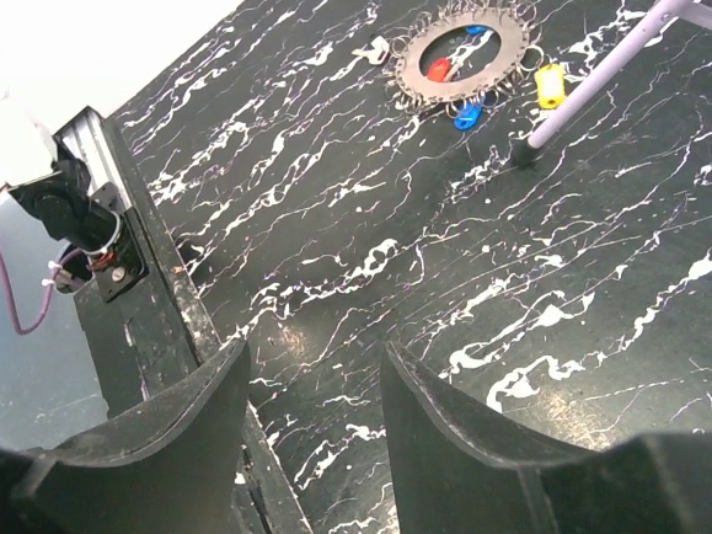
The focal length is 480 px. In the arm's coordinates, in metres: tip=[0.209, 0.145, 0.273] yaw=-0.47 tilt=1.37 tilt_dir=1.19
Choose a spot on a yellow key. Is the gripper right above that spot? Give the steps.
Yellow key: pixel (549, 79)
Going straight down, the gripper lands at: (455, 464)
Offset right in the picture: about 0.136 m
Offset up in the picture: about 0.339 m
Picture right, in the arm's axes = (cos(yaw), sin(yaw)) = (cos(-0.47), sin(-0.47)) = (0.892, -0.453)
Picture up, in the arm's axes = (-sin(yaw), cos(yaw)) = (0.453, 0.892)
Move = offset right * picture right + offset up * picture up = 0.136 * (0.892, -0.453) + 0.339 * (0.453, 0.892) = (0.275, 0.241) m
Target = tip + move = (0.209, 0.145) + (0.275, 0.241) = (0.484, 0.386) m
Distance to move = sqrt(0.275^2 + 0.241^2) = 0.366 m
Lined up (within 0.02 m)? 0.366 >= 0.02, so no
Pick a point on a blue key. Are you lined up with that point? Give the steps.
Blue key: pixel (470, 113)
Going straight down, the gripper lands at: (455, 464)
Offset right in the picture: about 0.060 m
Offset up in the picture: about 0.326 m
Picture right, in the arm's axes = (cos(yaw), sin(yaw)) = (cos(-0.47), sin(-0.47)) = (0.892, -0.453)
Picture up, in the arm's axes = (-sin(yaw), cos(yaw)) = (0.453, 0.892)
Move = offset right * picture right + offset up * picture up = 0.060 * (0.892, -0.453) + 0.326 * (0.453, 0.892) = (0.201, 0.264) m
Target = tip + move = (0.209, 0.145) + (0.201, 0.264) = (0.410, 0.409) m
Distance to move = sqrt(0.201^2 + 0.264^2) = 0.332 m
Lined up (within 0.02 m)? 0.332 >= 0.02, so no
